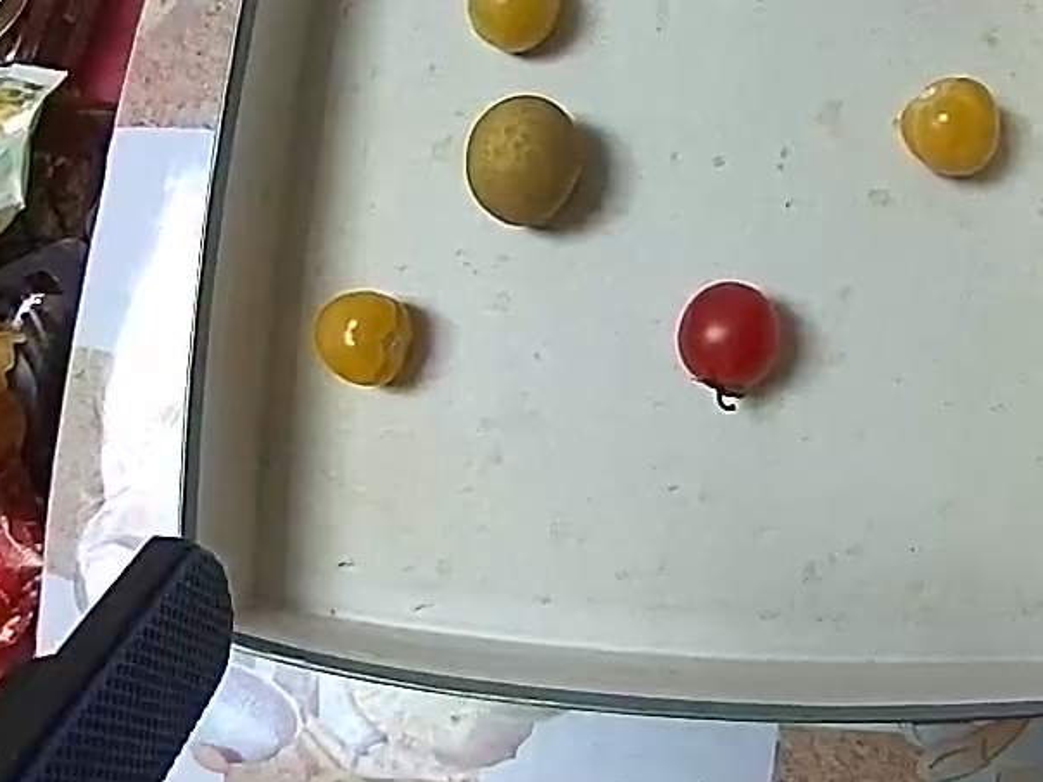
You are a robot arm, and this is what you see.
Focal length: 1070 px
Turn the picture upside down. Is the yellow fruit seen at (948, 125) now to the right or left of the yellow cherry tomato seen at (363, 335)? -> left
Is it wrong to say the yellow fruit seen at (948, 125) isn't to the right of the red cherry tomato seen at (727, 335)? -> yes
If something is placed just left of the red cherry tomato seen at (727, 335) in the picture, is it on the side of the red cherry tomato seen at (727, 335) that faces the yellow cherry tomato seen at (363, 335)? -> yes
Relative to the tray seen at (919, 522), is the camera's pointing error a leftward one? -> yes
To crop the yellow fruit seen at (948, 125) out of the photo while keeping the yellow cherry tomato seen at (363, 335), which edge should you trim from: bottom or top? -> top
